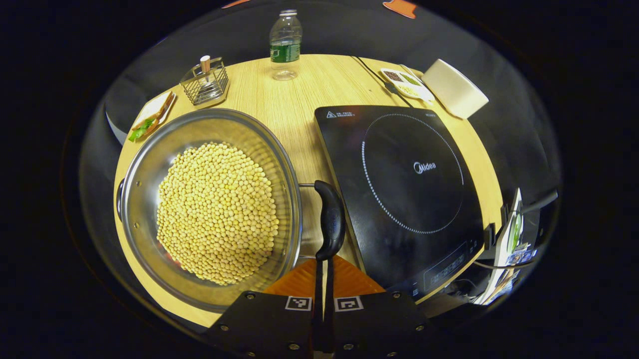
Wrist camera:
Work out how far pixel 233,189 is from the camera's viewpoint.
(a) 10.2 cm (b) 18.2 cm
b
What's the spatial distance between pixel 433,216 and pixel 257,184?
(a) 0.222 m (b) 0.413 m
a
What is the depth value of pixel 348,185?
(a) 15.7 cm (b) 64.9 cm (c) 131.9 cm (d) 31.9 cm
a
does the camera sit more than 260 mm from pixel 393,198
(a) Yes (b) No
b
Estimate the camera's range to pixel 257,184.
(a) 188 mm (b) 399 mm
a
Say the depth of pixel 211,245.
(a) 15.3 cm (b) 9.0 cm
a
